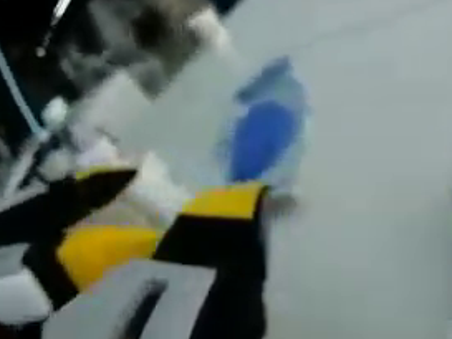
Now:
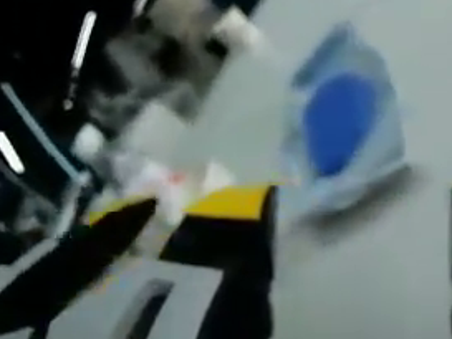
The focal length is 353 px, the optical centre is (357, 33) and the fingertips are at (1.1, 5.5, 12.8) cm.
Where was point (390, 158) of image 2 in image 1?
[281, 185]
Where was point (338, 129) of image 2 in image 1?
[257, 149]
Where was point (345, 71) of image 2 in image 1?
[273, 100]
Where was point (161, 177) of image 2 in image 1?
[111, 153]
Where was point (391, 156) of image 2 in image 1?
[282, 183]
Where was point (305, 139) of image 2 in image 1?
[231, 149]
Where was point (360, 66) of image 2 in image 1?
[286, 99]
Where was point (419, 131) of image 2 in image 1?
[316, 167]
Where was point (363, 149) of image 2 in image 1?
[267, 172]
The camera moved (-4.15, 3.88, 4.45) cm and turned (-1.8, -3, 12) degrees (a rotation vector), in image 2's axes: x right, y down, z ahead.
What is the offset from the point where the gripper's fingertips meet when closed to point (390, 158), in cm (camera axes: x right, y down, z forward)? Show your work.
In image 1: (281, 185)
Lens distortion: too large to triangulate
Estimated depth ≈ 21.6 cm
Right of the camera ≈ 2.1 cm
Down from the camera ≈ 8.1 cm
Offset = (right, down, depth) - fingertips = (2.1, 8.1, 21.6) - (1.1, 5.5, 12.8) = (1.0, 2.6, 8.8) cm
If I closed now, would that point be between the fingertips? no
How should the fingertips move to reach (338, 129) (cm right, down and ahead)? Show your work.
In image 1: (257, 149)
Lens distortion: too large to triangulate
Estimated depth ≈ 28.3 cm
Right of the camera ≈ -1.6 cm
Down from the camera ≈ 8.0 cm
Offset = (right, down, depth) - fingertips = (-1.6, 8.0, 28.3) - (1.1, 5.5, 12.8) = (-2.7, 2.5, 15.5) cm
If I closed now, would that point be between the fingertips? no
